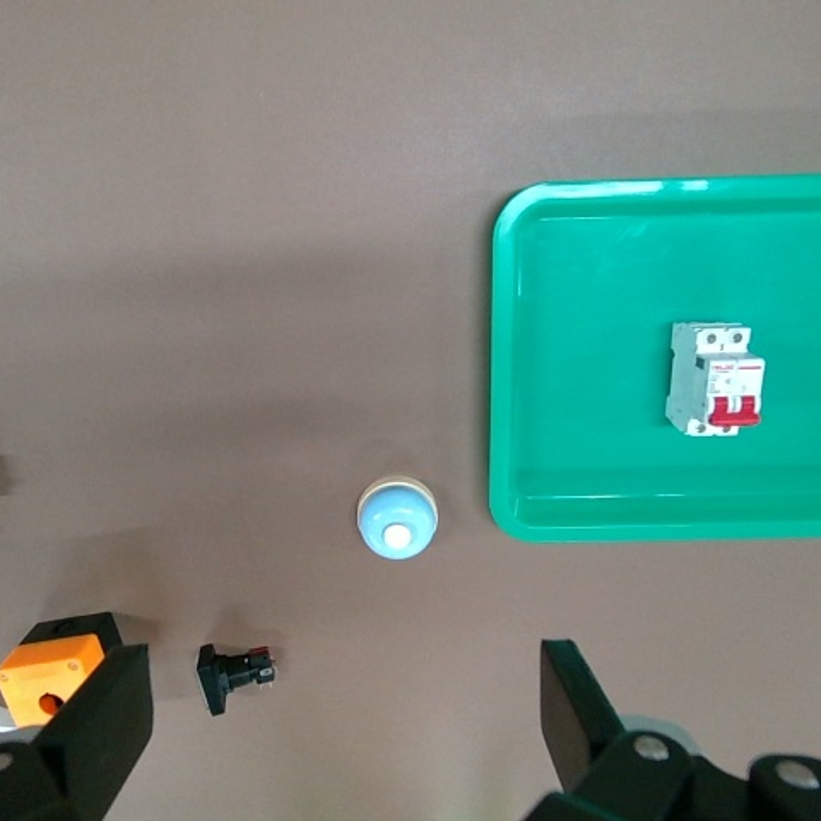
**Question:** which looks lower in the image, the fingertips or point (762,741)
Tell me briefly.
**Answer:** Point (762,741) is lower in the image.

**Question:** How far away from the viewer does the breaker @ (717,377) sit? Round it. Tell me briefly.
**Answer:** The depth is 0.43 metres.

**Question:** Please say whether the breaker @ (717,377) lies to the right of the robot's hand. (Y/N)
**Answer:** Y

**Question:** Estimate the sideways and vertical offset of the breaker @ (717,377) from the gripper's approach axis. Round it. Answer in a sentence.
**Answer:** It's 0.23 metres right and 0.05 metres up in the gripper's frame.

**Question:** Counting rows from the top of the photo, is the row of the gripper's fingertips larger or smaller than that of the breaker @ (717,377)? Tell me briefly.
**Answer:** The row number is larger for the gripper's fingertips.

